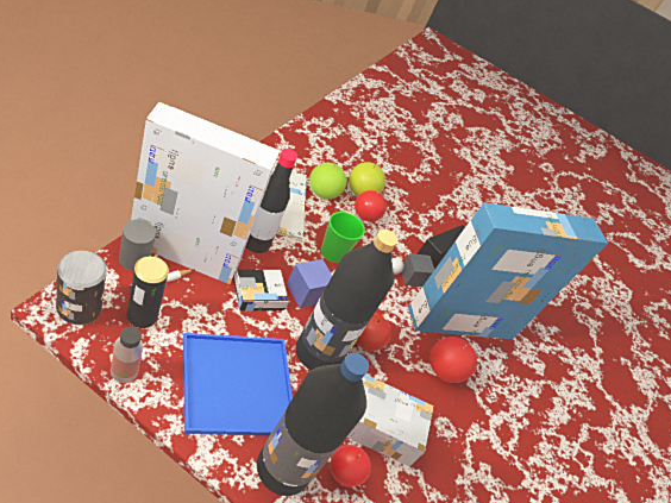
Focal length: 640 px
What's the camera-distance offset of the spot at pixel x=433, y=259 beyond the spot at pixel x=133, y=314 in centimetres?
36
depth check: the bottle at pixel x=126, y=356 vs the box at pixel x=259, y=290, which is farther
box
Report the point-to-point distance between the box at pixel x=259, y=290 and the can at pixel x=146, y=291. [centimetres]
24
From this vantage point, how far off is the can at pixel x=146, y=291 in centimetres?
97
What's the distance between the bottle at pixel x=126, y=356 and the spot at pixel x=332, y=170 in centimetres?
64
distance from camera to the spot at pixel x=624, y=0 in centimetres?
188
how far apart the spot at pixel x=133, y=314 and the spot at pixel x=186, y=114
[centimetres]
33
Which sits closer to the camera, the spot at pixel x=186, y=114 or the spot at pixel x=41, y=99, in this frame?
spot at pixel x=186, y=114
